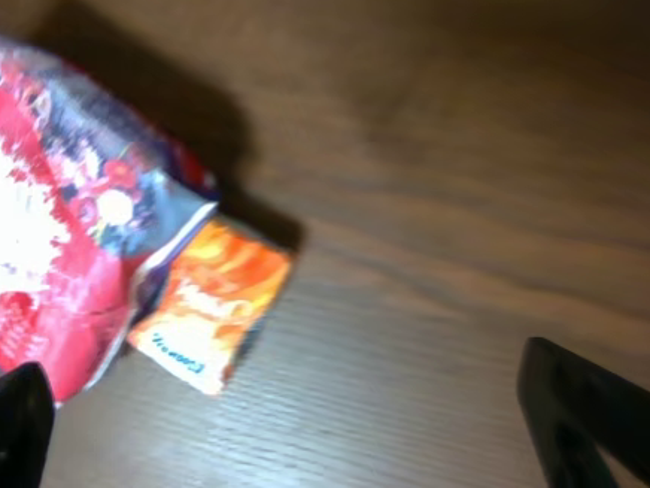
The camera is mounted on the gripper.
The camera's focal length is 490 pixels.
Question: left or right of the gripper, the packet at <227, 270>?
Answer: left

Question: Does the TCP fall short of the packet at <227, 270> after 20 cm along its heading?
Answer: Nope

